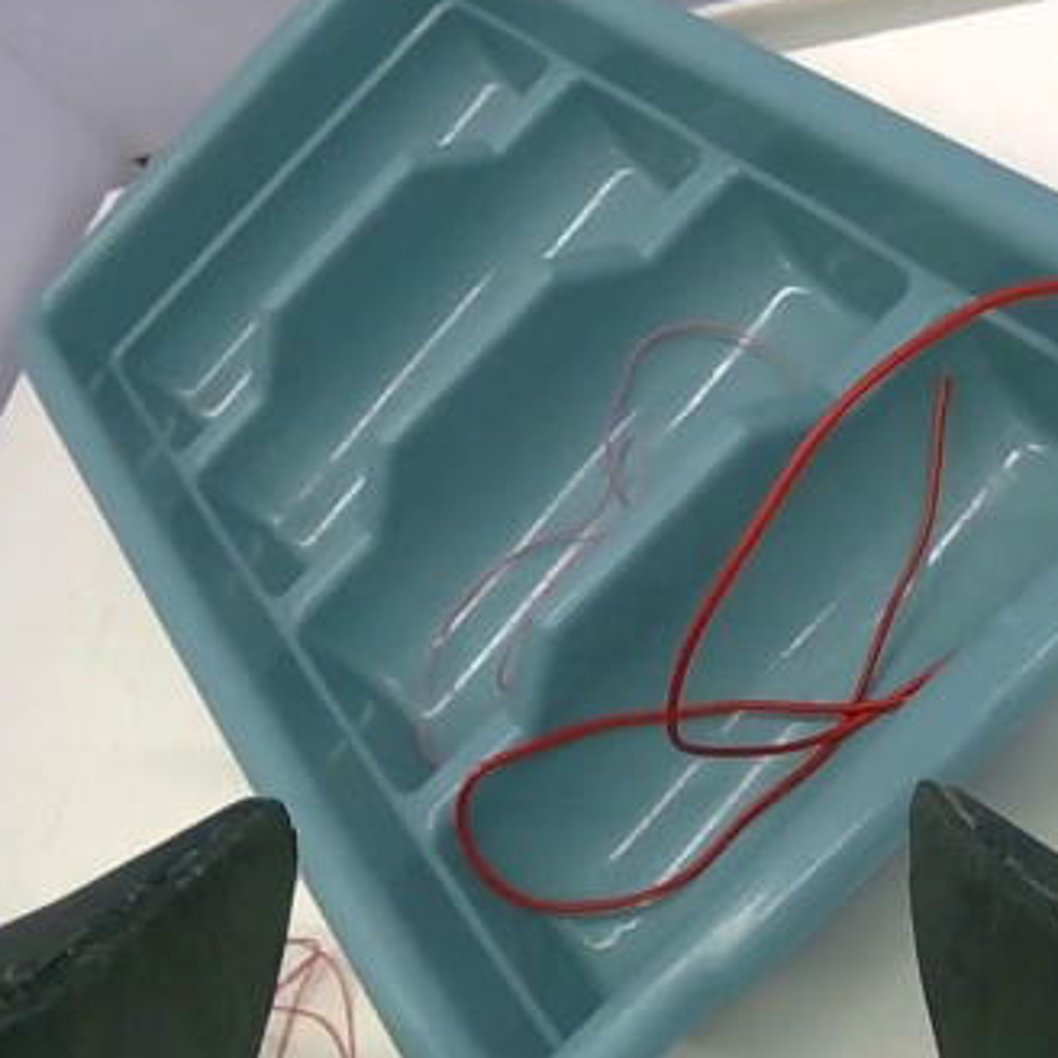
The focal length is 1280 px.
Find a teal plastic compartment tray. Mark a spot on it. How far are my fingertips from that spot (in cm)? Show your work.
Where the fingertips would meet: at (596, 822), depth ~ 14.9 cm
Teal plastic compartment tray: at (330, 359), depth ~ 56.7 cm
Forward = object depth - fingertip depth = 56.7 - 14.9 = 41.8 cm
Right of the fingertips ~ -13.3 cm
Down from the fingertips ~ -15.2 cm
Distance = sqrt(forward**2 + right**2 + down**2) = sqrt(41.8**2 + (-13.3)**2 + (-15.2)**2) = 46.4 cm
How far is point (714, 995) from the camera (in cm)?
31.4
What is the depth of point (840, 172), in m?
0.42
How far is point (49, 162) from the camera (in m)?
0.82
